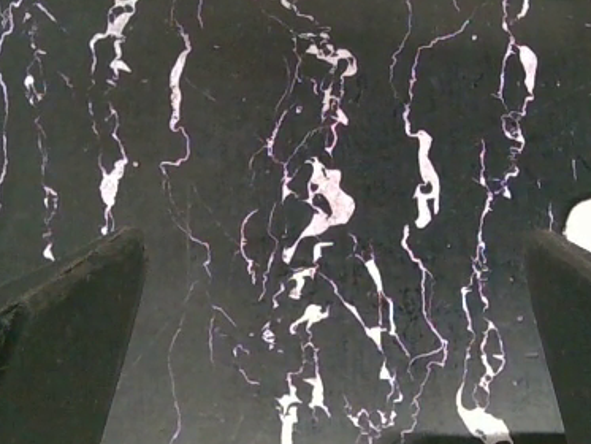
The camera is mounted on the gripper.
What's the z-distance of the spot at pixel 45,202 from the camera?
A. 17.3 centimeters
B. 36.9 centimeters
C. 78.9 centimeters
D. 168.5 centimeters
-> B
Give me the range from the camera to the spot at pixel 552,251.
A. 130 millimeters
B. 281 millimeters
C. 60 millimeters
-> A
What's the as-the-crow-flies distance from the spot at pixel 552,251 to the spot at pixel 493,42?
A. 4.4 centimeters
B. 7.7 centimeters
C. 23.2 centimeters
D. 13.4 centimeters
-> C
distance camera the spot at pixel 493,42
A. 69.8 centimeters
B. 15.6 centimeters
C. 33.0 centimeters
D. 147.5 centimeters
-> C
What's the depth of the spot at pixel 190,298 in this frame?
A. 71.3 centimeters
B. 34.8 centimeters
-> B
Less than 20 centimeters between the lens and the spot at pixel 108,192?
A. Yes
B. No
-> B
